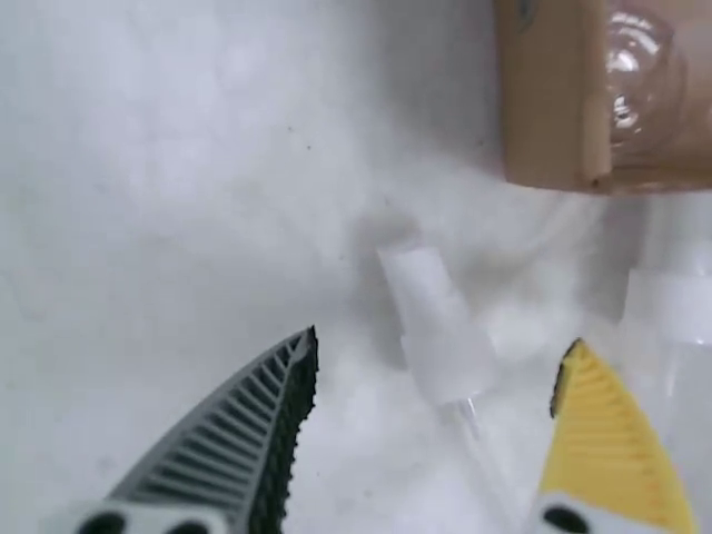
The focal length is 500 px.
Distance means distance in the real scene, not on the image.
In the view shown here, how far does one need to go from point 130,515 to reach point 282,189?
0.090m

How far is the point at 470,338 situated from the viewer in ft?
0.484

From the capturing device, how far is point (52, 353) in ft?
0.485

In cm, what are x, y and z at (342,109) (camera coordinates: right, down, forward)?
(-0.4, -4.4, 13.8)

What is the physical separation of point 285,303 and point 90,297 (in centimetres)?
5.6

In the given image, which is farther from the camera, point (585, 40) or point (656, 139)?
point (656, 139)

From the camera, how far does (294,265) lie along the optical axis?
144 mm

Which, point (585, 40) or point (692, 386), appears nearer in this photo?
point (585, 40)

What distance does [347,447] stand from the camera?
153mm

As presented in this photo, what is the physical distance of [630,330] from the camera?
0.147m

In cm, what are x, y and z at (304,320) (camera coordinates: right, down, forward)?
(-1.6, 1.5, 14.7)

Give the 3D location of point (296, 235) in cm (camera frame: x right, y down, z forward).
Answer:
(-1.7, -0.9, 14.3)

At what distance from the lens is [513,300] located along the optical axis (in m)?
0.146

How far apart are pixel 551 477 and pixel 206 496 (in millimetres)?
56

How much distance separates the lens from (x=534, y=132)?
11.2 cm

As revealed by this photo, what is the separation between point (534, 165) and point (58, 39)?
5.06 inches

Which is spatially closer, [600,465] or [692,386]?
[600,465]

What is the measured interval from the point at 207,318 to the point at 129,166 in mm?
48

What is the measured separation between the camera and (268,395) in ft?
0.338

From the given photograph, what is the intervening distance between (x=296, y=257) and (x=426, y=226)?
0.038 m

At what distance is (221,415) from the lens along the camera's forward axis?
0.096 meters
